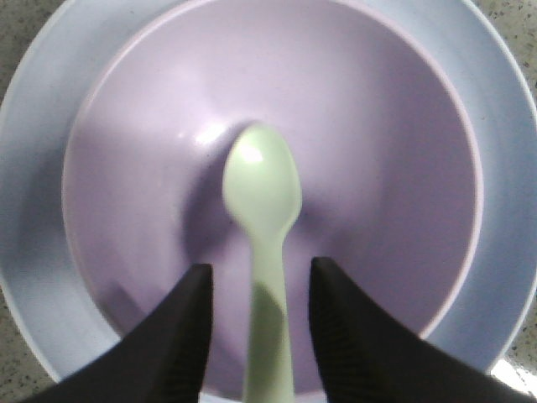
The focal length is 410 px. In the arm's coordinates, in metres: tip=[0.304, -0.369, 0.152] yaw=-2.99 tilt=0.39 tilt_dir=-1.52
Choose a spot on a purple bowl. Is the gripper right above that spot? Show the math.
Purple bowl: pixel (367, 113)
Where the gripper would land: (257, 278)
Error right in the picture ≈ 0.048 m
Error up in the picture ≈ 0.060 m
Picture right, in the arm's axes = (cos(yaw), sin(yaw)) = (cos(-2.99), sin(-2.99)) = (-0.989, -0.151)
Picture up, in the arm's axes = (-sin(yaw), cos(yaw)) = (0.151, -0.989)
Move = error right · picture right + error up · picture up = 0.048 · (-0.989, -0.151) + 0.060 · (0.151, -0.989) = (-0.038, -0.067) m
New position = tip + move = (0.304, -0.369) + (-0.038, -0.067) = (0.266, -0.436) m
Length of the move = √((-0.038)² + (-0.067)²) = 0.077 m
Lined up (within 0.02 m)? 0.077 ≥ 0.02, so no
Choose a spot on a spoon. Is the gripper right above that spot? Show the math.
Spoon: pixel (262, 191)
Where the gripper would land: (257, 278)
Error right in the picture ≈ 0.003 m
Error up in the picture ≈ 0.028 m
Picture right, in the arm's axes = (cos(yaw), sin(yaw)) = (cos(-2.99), sin(-2.99)) = (-0.989, -0.151)
Picture up, in the arm's axes = (-sin(yaw), cos(yaw)) = (0.151, -0.989)
Move = error right · picture right + error up · picture up = 0.003 · (-0.989, -0.151) + 0.028 · (0.151, -0.989) = (0.001, -0.028) m
New position = tip + move = (0.304, -0.369) + (0.001, -0.028) = (0.305, -0.397) m
Length of the move = √(0.001² + (-0.028)²) = 0.028 m
Lined up (within 0.02 m)? 0.028 ≥ 0.02, so no
